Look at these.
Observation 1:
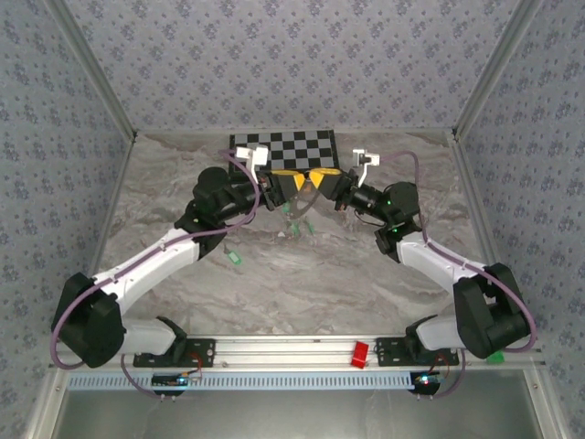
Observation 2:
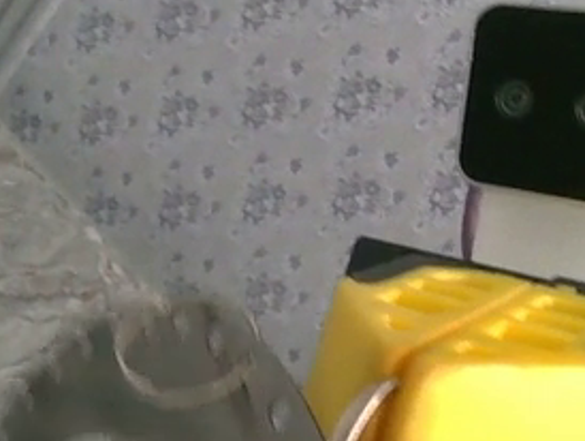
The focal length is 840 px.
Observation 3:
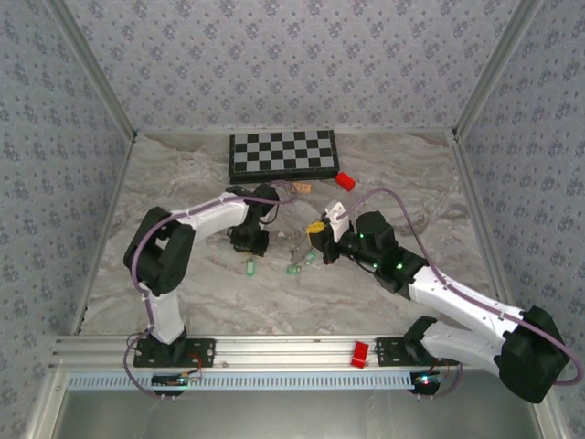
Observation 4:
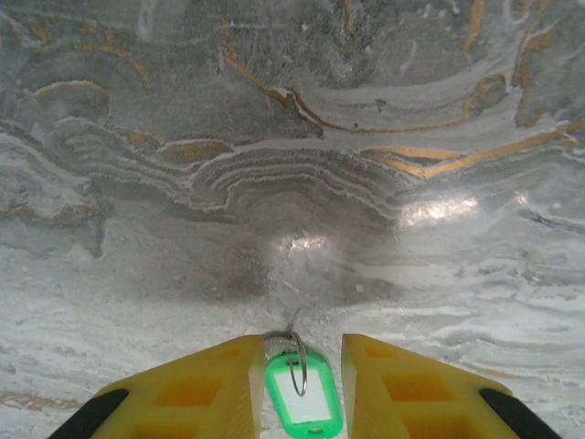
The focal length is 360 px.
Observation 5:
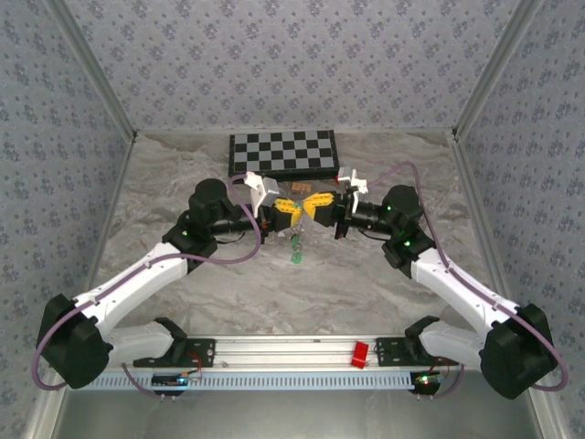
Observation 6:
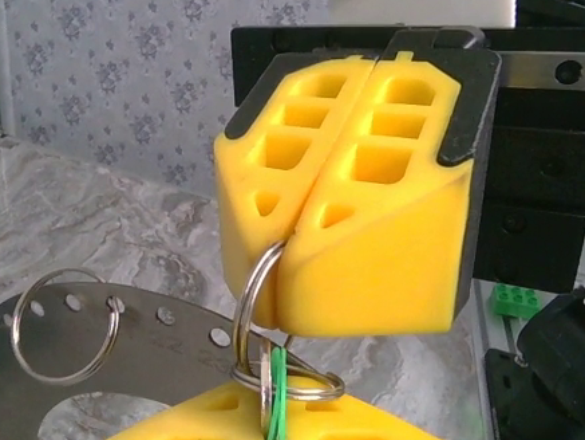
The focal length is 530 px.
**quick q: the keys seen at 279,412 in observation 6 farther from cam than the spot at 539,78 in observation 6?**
no

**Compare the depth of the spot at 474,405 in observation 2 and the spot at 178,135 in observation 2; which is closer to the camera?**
Closer: the spot at 474,405 in observation 2

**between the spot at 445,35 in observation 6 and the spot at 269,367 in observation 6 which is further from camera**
The spot at 445,35 in observation 6, it's more distant.

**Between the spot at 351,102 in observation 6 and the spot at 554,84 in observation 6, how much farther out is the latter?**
Close to 1.0 inches.

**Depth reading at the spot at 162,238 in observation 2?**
I'd say 31.7 inches.

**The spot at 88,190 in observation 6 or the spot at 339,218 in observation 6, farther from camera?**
The spot at 88,190 in observation 6, it's more distant.

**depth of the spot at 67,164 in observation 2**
That's 32.9 inches.

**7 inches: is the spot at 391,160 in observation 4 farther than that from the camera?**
no

